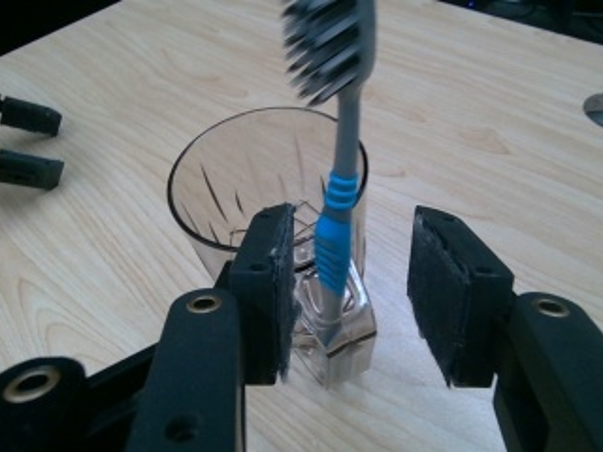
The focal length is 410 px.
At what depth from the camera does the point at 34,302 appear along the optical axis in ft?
0.84

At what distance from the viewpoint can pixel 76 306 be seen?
25.0cm

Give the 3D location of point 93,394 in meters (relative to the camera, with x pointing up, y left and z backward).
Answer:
(-0.026, 0.031, -0.063)

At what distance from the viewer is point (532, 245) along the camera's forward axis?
236mm

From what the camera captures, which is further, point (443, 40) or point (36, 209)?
point (443, 40)

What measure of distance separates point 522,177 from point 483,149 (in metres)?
0.04

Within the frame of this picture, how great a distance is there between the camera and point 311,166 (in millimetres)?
200

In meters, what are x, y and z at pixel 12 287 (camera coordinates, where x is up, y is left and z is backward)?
(-0.039, 0.182, -0.265)

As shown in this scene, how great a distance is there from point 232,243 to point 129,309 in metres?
0.08

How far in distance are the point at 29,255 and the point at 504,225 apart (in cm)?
30.9

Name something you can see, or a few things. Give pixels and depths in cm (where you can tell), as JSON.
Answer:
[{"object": "toothbrush", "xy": [336, 226], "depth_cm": 10.8}, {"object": "clear glass tumbler", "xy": [232, 189]}]

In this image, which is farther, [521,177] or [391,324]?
[521,177]

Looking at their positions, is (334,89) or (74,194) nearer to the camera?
(334,89)

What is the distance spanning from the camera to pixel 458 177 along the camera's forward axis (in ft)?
0.90

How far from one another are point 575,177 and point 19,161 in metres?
0.38

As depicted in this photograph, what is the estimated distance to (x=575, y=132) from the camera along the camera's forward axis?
0.29 meters

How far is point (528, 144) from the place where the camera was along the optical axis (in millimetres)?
287

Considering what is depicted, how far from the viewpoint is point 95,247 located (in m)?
0.28
